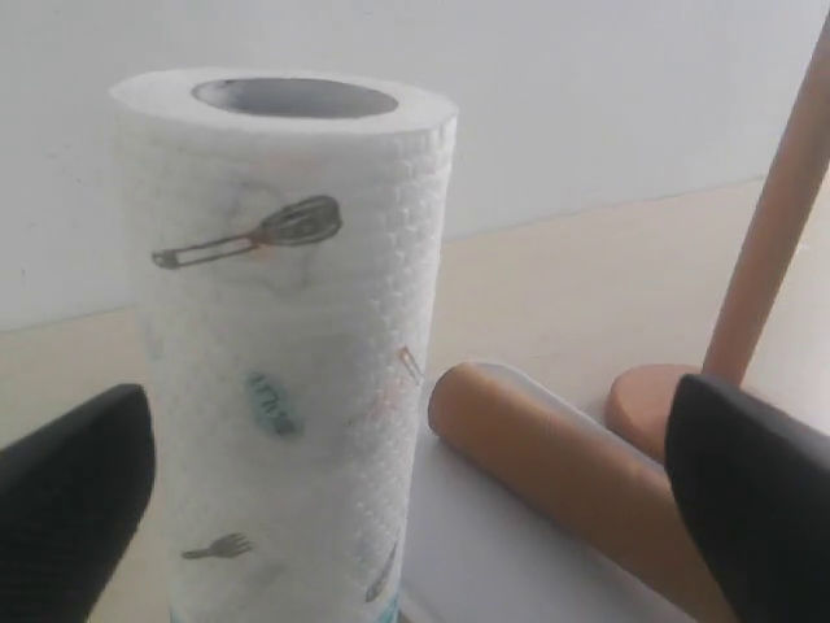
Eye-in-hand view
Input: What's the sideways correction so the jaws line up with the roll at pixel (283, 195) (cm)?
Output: left 2.8 cm
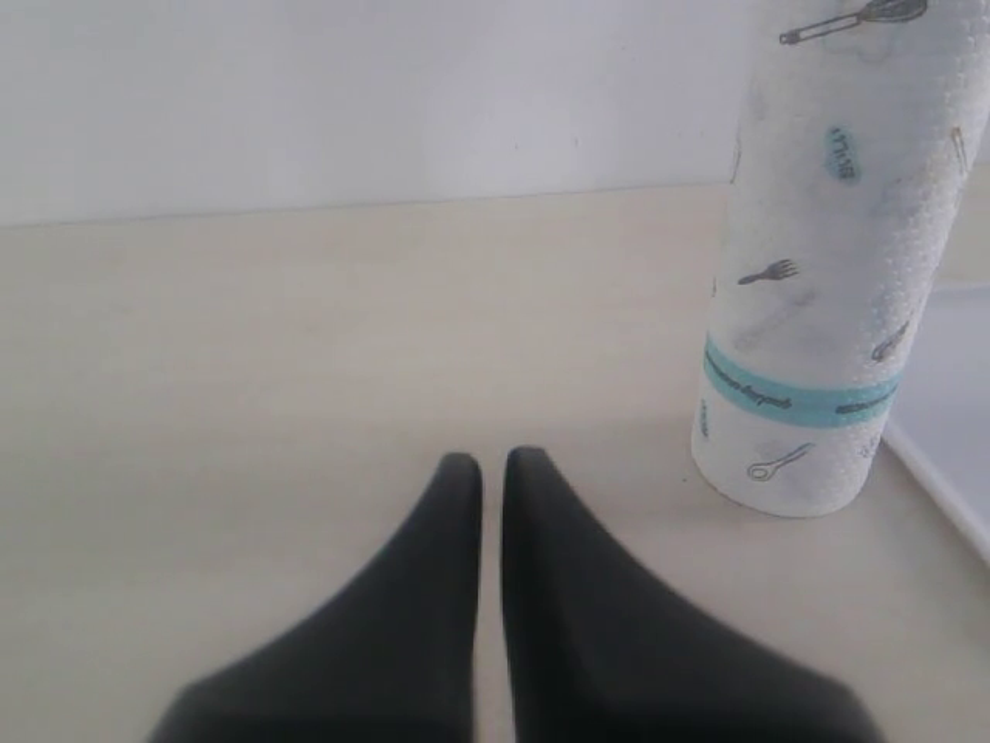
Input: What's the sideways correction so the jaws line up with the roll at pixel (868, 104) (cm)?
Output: right 11.9 cm
